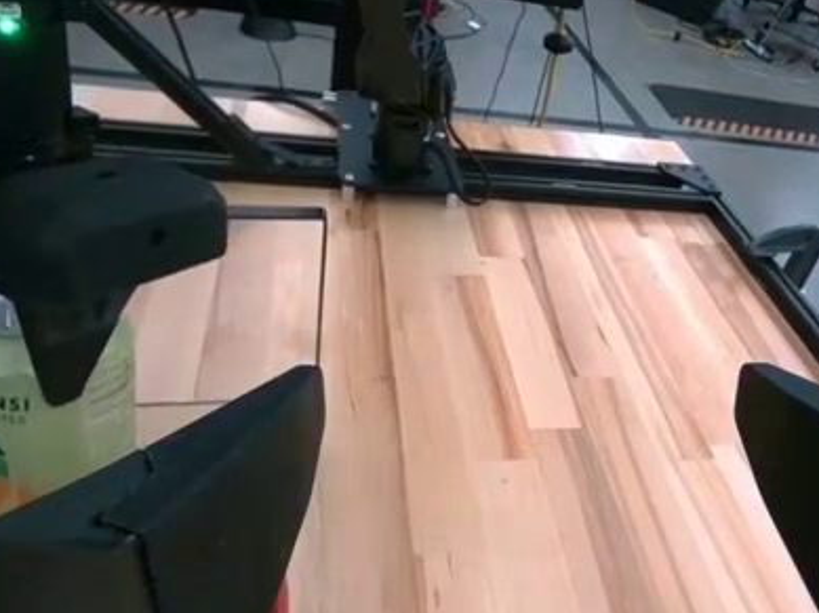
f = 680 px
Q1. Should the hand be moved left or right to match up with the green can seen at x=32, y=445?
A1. left

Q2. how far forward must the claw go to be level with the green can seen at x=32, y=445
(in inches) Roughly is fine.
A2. approx. 5 inches

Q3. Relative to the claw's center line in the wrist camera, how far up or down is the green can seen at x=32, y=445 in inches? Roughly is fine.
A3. down by 4 inches

